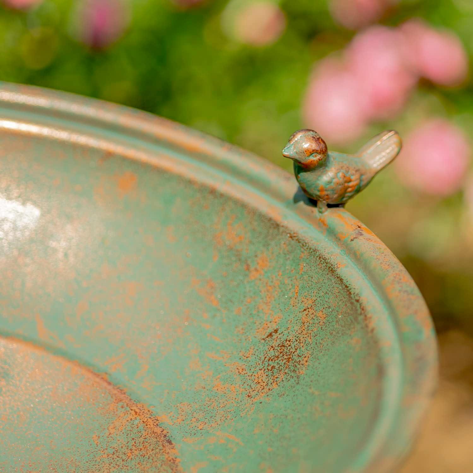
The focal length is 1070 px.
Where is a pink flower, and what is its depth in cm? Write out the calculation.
Pixel: (380, 71)
Endpoints: (371, 26), (389, 115)
Size in pixels = √((389 - 371)² + (115 - 26)²) = 91 px
Actual size ≈ 8.0 cm
Depth = focal length × actual size / size in pixels = 1070 × 8.0 / 91 = 94.1 cm
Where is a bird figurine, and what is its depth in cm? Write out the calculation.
Pixel: (337, 166)
Endpoints: (294, 171), (397, 155)
Size in pixels = √((397 - 294)² + (171 - 155)²) = 104 px
Actual size ≈ 5.8 cm
Depth = focal length × actual size / size in pixels = 1070 × 5.8 / 104 = 59.7 cm
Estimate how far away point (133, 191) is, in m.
0.637
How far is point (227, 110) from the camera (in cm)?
103.4
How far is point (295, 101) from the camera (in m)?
1.015
